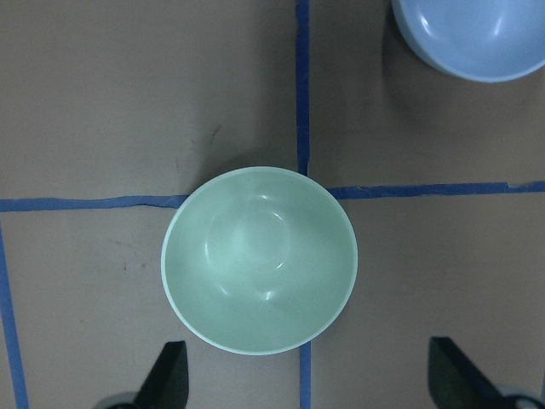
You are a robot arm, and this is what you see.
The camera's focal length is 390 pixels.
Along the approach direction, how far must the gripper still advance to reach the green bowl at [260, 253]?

I'd say 16.2cm.

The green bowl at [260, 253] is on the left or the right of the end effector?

It's left for the green bowl at [260, 253].

